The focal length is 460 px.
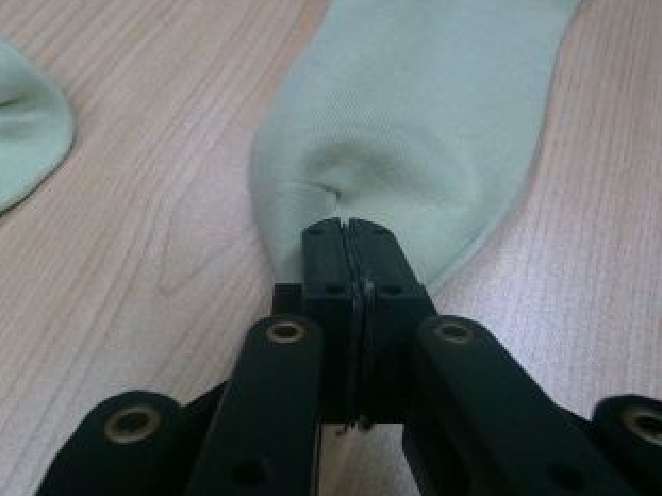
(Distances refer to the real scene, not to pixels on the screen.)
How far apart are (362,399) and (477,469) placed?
0.089 ft

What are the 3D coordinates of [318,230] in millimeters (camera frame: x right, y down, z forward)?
(-3, -4, 97)

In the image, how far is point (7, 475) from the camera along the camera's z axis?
92mm

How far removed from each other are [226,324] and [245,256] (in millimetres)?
18

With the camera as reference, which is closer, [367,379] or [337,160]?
[367,379]

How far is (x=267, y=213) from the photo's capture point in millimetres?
110

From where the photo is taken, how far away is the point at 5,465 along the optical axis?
93mm

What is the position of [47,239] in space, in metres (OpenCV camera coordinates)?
(-0.075, -0.002, 0.116)

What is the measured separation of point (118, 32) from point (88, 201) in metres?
0.067

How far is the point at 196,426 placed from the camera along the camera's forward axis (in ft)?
0.201

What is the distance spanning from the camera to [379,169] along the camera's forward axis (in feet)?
0.365

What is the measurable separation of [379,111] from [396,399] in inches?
3.16

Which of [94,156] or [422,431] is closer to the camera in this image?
[422,431]

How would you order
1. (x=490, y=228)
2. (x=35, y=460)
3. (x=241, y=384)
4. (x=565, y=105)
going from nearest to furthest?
(x=241, y=384) < (x=35, y=460) < (x=490, y=228) < (x=565, y=105)

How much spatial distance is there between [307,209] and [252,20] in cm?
9.0

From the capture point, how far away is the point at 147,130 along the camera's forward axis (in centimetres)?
13.3

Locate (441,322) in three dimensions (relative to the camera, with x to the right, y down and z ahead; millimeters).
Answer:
(17, 12, 73)

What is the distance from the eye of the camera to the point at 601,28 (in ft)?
0.517

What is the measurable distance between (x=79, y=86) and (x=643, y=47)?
0.181 meters

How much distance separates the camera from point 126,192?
0.124 metres

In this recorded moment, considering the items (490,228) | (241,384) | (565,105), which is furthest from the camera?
(565,105)

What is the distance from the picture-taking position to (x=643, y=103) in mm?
143

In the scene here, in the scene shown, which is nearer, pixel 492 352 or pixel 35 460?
pixel 492 352
